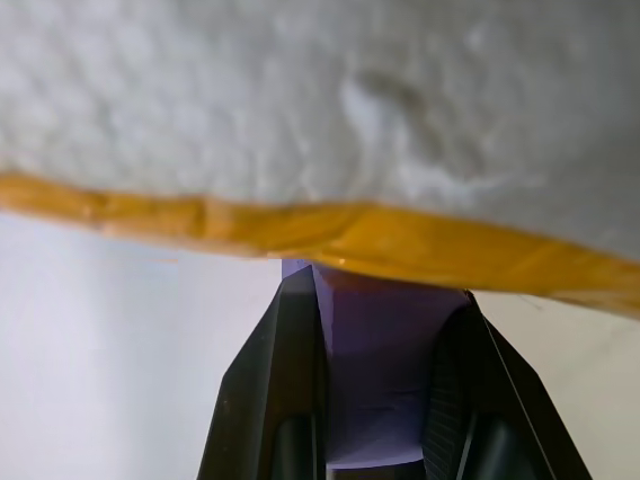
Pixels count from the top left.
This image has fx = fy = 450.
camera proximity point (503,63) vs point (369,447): point (503,63)
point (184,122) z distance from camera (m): 0.06
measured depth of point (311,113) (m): 0.06
